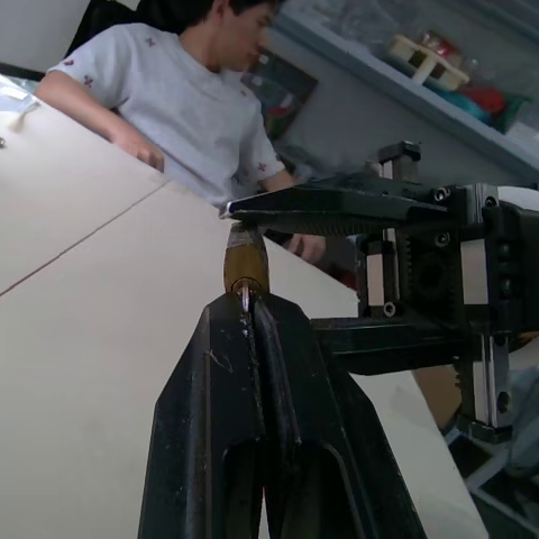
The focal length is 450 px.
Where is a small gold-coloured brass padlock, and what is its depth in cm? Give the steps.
Pixel: (245, 257)
Endpoints: (225, 257), (267, 257)
Size in pixels = 267 - 225 = 42 px
Real size ~ 1.1 cm
Depth = focal length * real size / size in pixels = 450 * 1.1 / 42 = 11.8 cm
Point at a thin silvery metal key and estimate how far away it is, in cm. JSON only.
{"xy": [245, 297], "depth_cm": 9.8}
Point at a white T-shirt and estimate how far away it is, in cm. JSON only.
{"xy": [170, 102], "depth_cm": 91.8}
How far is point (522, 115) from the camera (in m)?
1.288
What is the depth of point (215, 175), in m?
0.965
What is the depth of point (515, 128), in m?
1.263
